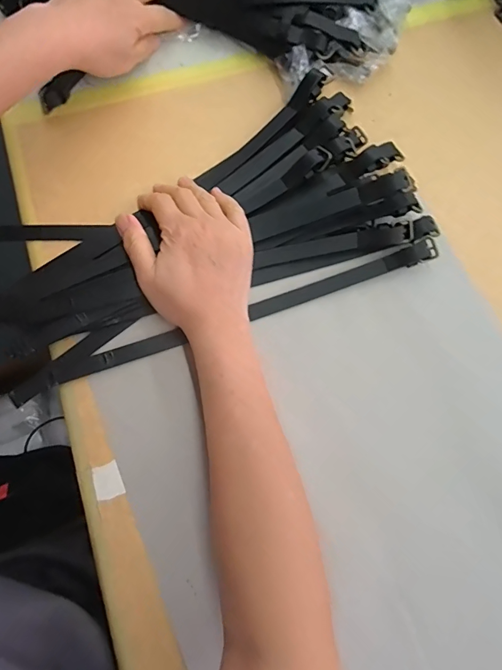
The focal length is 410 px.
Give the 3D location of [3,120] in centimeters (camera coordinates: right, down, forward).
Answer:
(-24.8, -21.6, 39.5)

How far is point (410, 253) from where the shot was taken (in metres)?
0.391

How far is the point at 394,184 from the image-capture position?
36.3 centimetres

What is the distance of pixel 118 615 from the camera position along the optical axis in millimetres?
329

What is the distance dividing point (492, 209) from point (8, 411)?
2.468ft

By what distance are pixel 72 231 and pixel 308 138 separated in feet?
0.799

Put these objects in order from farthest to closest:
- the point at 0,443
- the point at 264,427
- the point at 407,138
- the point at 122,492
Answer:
the point at 0,443 → the point at 407,138 → the point at 122,492 → the point at 264,427

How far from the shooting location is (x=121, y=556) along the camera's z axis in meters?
0.336

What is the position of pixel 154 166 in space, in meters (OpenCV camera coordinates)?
(-0.098, -0.170, 0.406)

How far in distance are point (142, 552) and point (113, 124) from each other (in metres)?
0.402

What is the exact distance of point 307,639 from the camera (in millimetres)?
237

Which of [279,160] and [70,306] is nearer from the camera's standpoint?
[70,306]

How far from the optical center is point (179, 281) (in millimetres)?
332

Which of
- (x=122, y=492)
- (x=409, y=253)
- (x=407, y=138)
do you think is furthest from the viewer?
(x=407, y=138)

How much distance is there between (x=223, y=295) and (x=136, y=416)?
0.427ft

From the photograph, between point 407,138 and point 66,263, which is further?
point 407,138

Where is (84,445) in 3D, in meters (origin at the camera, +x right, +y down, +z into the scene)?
(-0.141, 0.094, 0.347)

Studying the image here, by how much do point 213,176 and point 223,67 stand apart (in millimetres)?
138

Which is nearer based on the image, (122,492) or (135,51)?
(122,492)

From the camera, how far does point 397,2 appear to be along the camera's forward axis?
44.7cm

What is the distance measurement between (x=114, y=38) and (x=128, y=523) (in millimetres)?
417

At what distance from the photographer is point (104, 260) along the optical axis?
1.175 feet

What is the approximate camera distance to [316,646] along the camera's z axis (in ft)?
0.775
